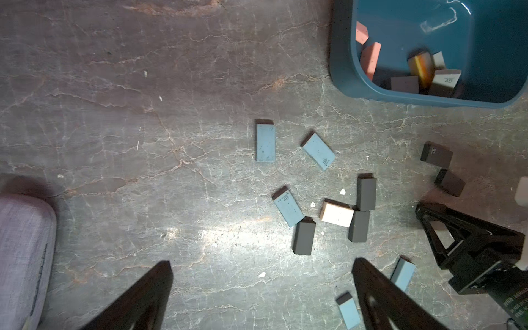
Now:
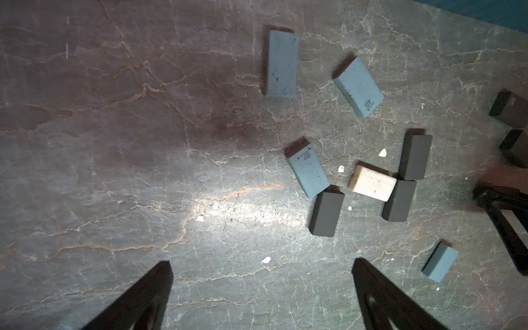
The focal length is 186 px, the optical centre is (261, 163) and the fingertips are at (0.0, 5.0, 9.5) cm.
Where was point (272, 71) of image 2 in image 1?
[259, 147]
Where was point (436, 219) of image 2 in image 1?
[393, 239]
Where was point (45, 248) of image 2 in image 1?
[113, 268]
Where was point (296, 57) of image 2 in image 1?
[274, 137]
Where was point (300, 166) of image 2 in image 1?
[282, 205]
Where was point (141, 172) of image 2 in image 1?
[176, 214]
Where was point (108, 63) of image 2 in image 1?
[160, 150]
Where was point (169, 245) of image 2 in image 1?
[193, 264]
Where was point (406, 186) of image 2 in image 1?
[361, 215]
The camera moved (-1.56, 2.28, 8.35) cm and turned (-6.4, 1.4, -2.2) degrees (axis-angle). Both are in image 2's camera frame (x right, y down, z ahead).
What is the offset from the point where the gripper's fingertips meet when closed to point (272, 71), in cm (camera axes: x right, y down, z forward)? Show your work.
Match in image 1: (259, 147)
Lens distortion: small, but non-square pixels can throw off triangulation
Depth by eye ≈ 14.6 cm
Right of the camera ≈ 0.9 cm
Down from the camera ≈ -6.8 cm
Offset = (right, down, depth) - fingertips = (0.9, -6.8, 14.6) - (0.0, 5.0, 9.5) = (0.9, -11.8, 5.1) cm
Is that point where the fingertips would close? no
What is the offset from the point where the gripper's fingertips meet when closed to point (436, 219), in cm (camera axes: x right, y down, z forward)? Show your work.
Match in image 1: (393, 239)
Lens distortion: small
Without the rotation = (393, 239) rotated by (6.4, -1.4, 2.2) degrees = (379, 219)
Parallax in x = 379 - 436 = -57 px
Pixels from centre = 379 - 261 = 118 px
Depth = (focal length × move right - pixels from centre × move ahead) / parallax = (186 × (-1.56) - 118 × 8.35) / (-57) = (-290.16 - 985.3) / (-57) = -1275.46 / (-57) = 22.4 cm
Right of the camera ≈ 21.1 cm
Down from the camera ≈ 6.3 cm
Offset = (right, down, depth) - fingertips = (21.1, 6.3, 22.4) - (0.0, 5.0, 9.5) = (21.1, 1.3, 12.9) cm
Is that point where the fingertips would close? no
